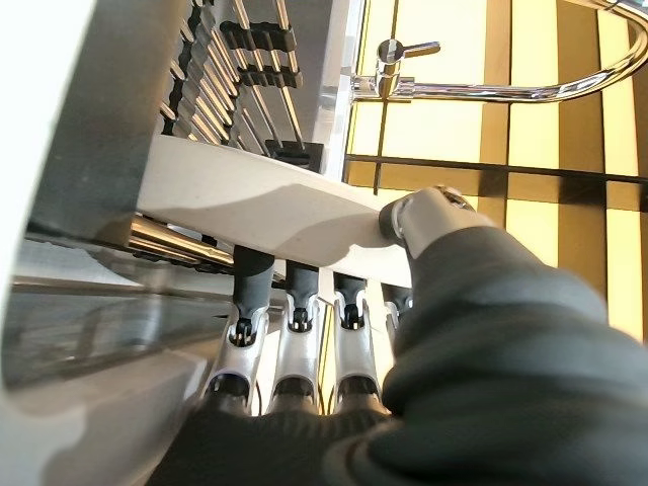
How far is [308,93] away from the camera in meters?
0.462

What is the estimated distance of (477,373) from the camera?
47 mm

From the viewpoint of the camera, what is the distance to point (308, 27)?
0.490 meters

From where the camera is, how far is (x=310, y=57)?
0.478m

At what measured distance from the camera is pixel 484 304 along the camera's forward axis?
5.1 centimetres

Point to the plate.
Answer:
(264, 203)
